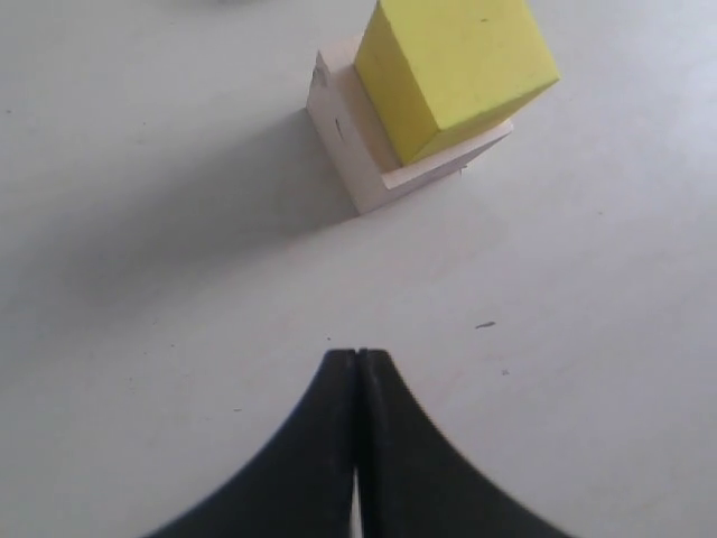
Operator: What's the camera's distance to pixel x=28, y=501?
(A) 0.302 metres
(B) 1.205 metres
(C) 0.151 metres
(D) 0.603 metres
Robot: A
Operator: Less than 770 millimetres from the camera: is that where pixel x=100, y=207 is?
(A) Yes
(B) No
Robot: A
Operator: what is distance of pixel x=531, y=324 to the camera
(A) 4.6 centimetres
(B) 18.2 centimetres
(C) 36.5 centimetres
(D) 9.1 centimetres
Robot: C
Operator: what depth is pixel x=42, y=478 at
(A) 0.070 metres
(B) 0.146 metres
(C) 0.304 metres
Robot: C
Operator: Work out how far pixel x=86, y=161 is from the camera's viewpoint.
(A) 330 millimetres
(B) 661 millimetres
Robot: A
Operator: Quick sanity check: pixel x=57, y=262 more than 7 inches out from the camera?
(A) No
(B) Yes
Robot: B
